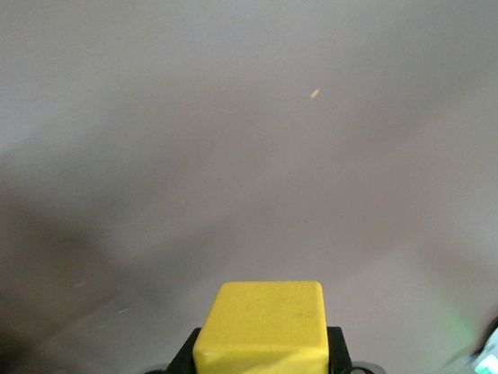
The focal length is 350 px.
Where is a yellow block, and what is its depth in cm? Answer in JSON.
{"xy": [261, 350], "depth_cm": 11.9}
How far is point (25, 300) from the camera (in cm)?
36.2
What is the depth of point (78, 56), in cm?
27.2
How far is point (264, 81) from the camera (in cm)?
30.9
